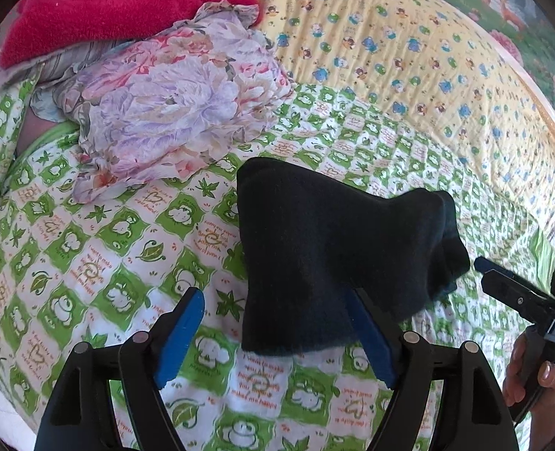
Prompt: How far would I have to move to get from the yellow patterned quilt @ (x=410, y=53) to the floral cloth @ (x=161, y=102) in a straight line? Use centimetres. No need to be exact.
Response: 51 cm.

Prompt: Give me the depth of the yellow patterned quilt @ (x=410, y=53). Use centimetres. No need to be exact.
Response: 34 cm.

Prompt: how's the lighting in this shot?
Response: bright and fairly even

Prompt: Let me know whether the floral cloth @ (x=161, y=102) is farther from the camera than 10 cm. Return a boolean.
Response: True

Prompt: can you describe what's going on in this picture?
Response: a dark, folded piece of fabric is lying on a patterned surface that looks like a bed, with flowery and plain fabrics around it. black gripper fingers reach in from the bottom. at the right edge, a hand is holding part of a dark mechanical device.

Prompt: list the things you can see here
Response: a black cloth, a green and white checked bedspread, a pink and purple floral fabric, a yellow flowered fabric, a bright pinkish-red fabric, black gripper fingers, and a hand holding a dark device.

Prompt: camera to point (x=398, y=345) distance pls
Use centimetres. No need to be exact.
Response: 6 cm.

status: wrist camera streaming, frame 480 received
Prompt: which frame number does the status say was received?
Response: the status says frame 480 was received.

